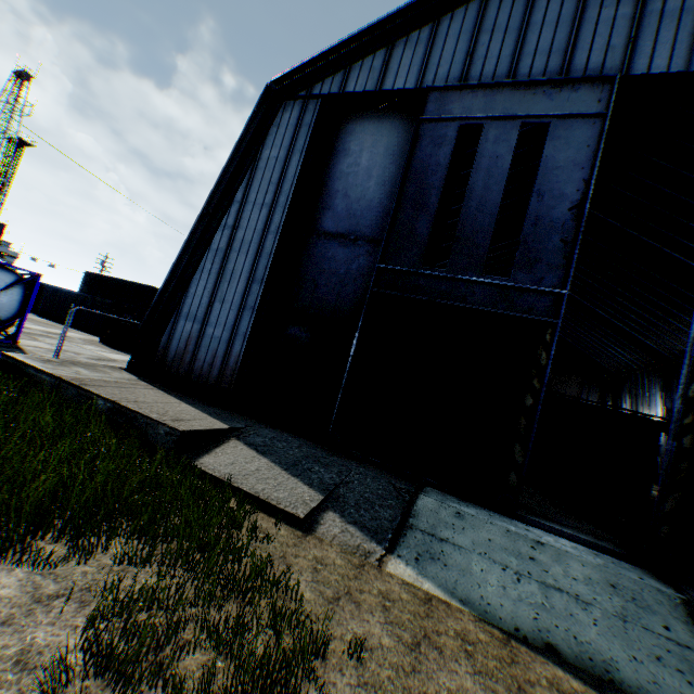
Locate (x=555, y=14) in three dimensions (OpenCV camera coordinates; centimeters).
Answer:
(555, -884, 923)

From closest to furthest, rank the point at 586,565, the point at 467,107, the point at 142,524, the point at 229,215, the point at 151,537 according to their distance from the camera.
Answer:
the point at 151,537
the point at 142,524
the point at 586,565
the point at 467,107
the point at 229,215

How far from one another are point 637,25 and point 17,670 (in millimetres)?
15062

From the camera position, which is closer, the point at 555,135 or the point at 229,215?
the point at 555,135

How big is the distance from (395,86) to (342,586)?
12.7 meters

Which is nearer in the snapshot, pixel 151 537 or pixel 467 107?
pixel 151 537

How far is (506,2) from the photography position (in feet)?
32.1

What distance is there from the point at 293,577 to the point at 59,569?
247cm

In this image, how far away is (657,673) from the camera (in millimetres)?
4285

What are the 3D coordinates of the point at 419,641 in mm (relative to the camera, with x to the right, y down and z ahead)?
(805, 3288, 3875)

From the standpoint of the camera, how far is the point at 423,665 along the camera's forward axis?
3547 millimetres

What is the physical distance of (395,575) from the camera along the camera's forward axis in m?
5.11

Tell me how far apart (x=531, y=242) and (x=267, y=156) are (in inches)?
354

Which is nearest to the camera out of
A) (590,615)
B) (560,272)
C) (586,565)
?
(590,615)

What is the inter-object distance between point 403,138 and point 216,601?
11991 millimetres

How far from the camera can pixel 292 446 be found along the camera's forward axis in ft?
27.1

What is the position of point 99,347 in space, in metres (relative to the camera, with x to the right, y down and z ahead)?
(-14.69, 0.03, 20.58)

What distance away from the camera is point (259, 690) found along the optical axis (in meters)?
2.75

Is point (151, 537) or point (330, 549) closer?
point (151, 537)

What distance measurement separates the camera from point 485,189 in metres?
8.91

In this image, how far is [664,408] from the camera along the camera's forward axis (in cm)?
3025

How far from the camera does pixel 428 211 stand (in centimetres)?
935

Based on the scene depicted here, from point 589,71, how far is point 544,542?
10994 mm
